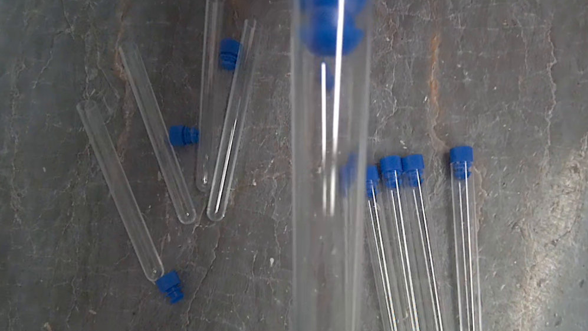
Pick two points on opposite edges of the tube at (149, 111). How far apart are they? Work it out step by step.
Physical size ~ 15.4 cm
Edge pixels: (126, 49), (191, 223)
Apparent size = sqrt((191 - 126)**2 + (223 - 49)**2) = 186 px
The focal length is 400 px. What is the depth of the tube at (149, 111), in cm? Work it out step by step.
Depth = focal length * physical size / apparent size = 400 * 15.4 / 186 = 33.1 cm
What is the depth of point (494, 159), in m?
0.283
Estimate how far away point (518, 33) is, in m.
0.294
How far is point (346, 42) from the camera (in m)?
0.072
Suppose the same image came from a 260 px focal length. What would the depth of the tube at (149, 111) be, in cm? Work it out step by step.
Depth = focal length * physical size / apparent size = 260 * 15.4 / 186 = 21.5 cm
